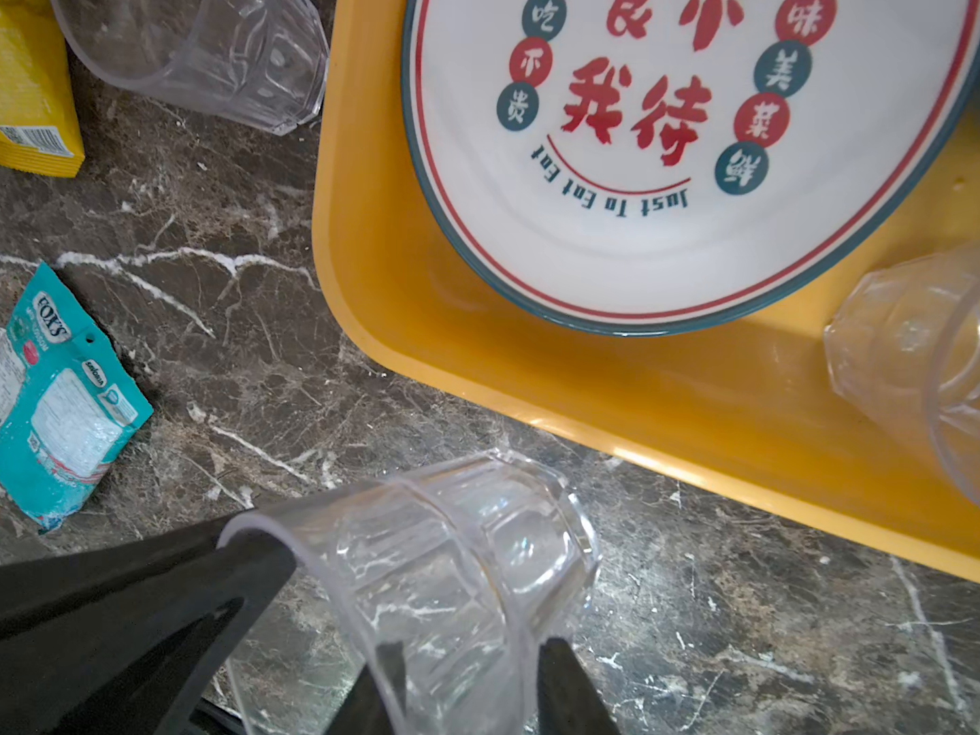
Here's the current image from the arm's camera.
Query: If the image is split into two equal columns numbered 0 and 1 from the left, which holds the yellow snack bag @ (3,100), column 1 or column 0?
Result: Column 0
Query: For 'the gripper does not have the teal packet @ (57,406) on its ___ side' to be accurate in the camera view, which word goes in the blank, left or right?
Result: Right
